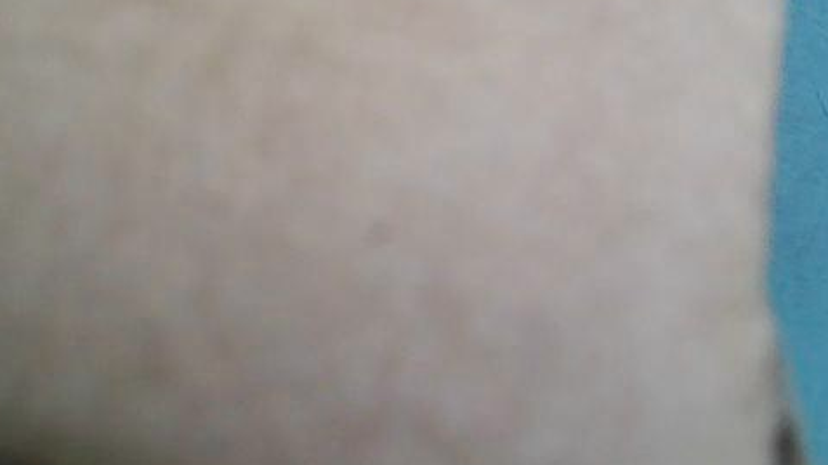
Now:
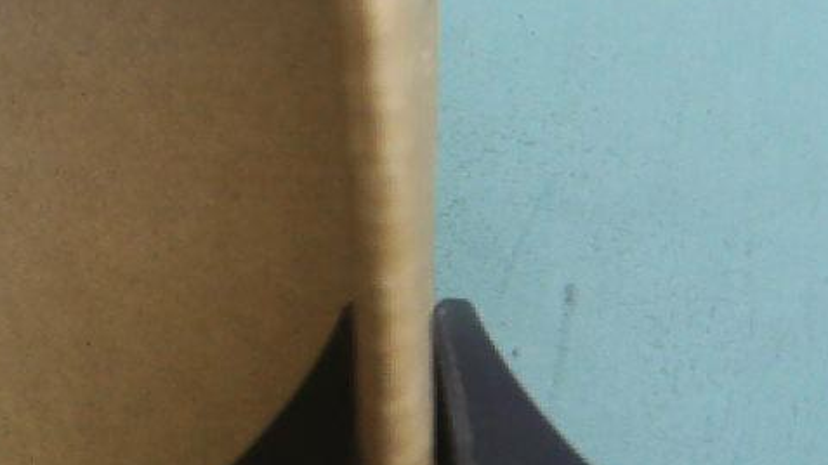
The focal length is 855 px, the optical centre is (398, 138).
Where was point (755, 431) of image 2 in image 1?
out of view
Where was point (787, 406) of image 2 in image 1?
out of view
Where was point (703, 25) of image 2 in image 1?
out of view
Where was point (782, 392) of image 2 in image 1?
out of view
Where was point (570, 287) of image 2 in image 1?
out of view
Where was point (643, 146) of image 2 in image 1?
out of view
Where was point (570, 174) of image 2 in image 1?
out of view
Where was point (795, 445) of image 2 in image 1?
out of view
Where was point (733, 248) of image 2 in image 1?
out of view
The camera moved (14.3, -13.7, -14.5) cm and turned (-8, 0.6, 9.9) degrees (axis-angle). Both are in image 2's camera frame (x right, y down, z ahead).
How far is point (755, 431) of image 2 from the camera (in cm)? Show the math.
Same point in image 1: out of view, so can't triangulate
Estimated depth ~ 39.1 cm
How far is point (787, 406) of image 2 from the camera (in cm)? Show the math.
Same point in image 1: out of view, so can't triangulate
Estimated depth ~ 39.4 cm
